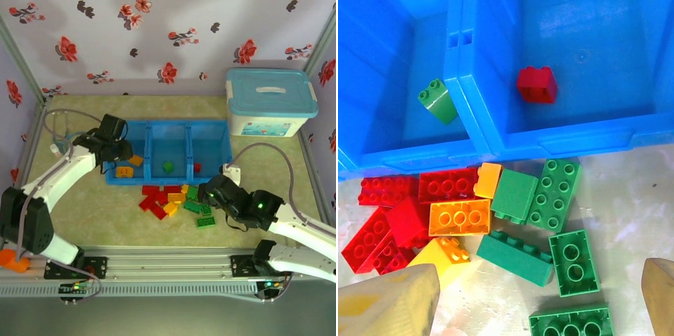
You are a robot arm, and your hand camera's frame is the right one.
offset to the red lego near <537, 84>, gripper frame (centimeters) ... left by 0, then up by 3, then forward by 20
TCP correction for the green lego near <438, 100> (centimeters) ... left by 10, then up by 2
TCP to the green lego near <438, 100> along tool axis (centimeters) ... 22
